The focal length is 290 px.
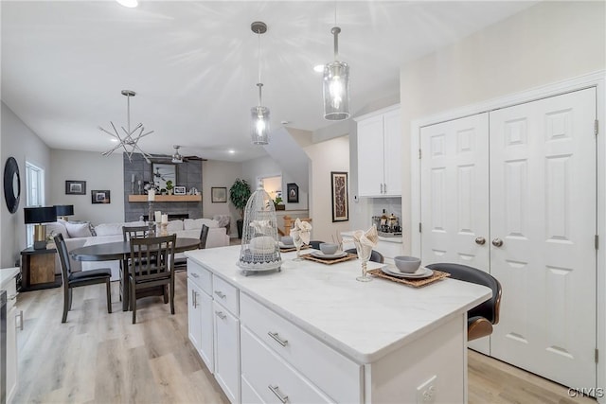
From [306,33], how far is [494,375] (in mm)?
2957

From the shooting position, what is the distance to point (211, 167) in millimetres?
9828

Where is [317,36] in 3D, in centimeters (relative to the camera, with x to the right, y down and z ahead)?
(12, -136, 237)

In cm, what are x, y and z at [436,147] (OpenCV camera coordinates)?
(122, -50, 264)

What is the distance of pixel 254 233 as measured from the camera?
176cm

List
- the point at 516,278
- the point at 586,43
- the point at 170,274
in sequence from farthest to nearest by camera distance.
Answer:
the point at 170,274, the point at 516,278, the point at 586,43

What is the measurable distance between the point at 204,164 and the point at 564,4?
30.5 ft

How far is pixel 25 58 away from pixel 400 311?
3.71m

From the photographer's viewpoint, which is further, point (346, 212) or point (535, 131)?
point (346, 212)

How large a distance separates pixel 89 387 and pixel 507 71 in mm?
3803

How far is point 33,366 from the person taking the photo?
2254 mm

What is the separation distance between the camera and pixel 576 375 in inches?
73.8

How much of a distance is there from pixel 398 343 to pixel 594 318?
1.81 metres

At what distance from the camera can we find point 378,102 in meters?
3.94

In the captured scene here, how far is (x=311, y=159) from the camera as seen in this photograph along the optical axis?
5688 mm

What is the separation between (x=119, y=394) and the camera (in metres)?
1.94

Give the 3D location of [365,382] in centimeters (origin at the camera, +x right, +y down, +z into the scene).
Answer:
(19, 54, 85)

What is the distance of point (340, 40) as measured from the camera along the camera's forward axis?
2.44 meters

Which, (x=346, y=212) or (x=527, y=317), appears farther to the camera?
(x=346, y=212)

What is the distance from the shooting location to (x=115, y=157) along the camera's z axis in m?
8.23

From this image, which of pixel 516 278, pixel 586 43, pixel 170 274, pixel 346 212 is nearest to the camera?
pixel 586 43

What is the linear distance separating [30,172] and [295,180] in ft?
17.6

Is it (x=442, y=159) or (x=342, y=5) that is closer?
(x=342, y=5)
